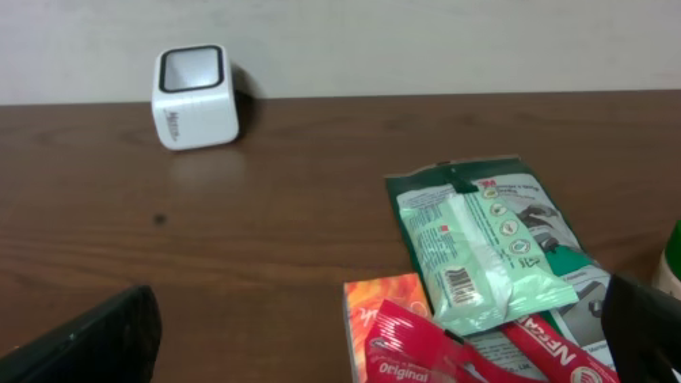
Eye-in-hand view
Q: Given the gripper's current pointing direction, how far ahead of the fingertips is the pale green wipes pack?
A: about 5 inches
Q: From fingertips to the packet at pixel (426, 368), what's the distance?
A: about 6 inches
Q: Give me the side offset to the pale green wipes pack, measured from the fingertips.
A: 3 inches to the right
